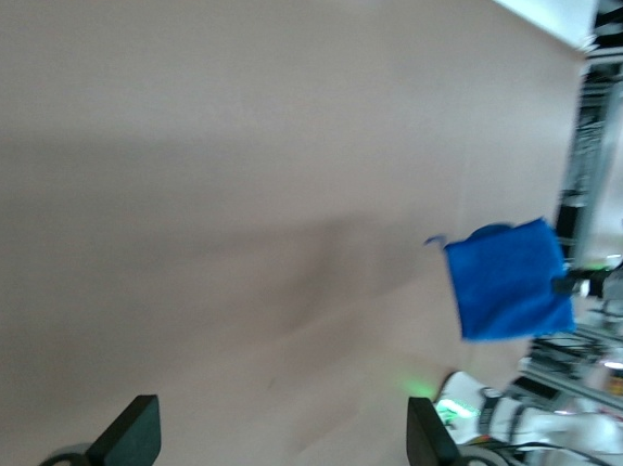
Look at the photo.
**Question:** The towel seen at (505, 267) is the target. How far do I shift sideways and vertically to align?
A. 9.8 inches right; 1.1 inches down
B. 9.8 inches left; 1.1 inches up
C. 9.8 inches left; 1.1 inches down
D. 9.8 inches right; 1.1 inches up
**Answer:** D

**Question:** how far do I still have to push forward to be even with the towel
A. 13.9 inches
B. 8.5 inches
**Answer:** A

